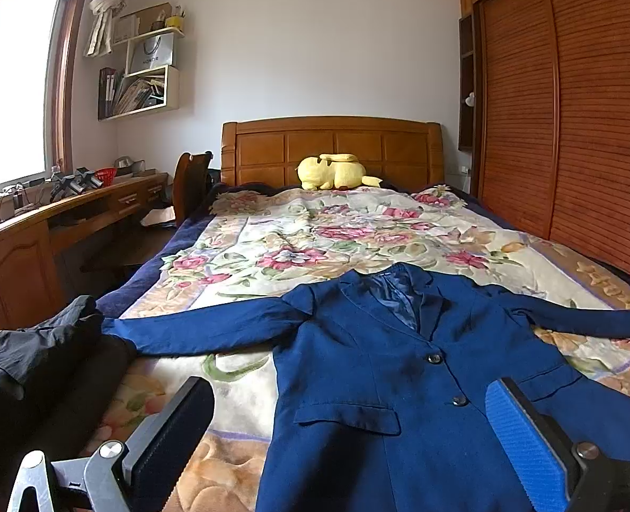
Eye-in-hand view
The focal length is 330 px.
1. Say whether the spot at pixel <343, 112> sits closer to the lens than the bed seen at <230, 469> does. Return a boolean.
false
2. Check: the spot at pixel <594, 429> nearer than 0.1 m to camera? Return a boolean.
false
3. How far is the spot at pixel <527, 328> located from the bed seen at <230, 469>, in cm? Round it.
55 cm
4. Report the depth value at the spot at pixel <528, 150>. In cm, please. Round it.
118 cm
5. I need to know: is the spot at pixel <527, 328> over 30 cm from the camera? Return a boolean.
true
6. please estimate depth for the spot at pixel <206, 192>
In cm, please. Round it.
171 cm
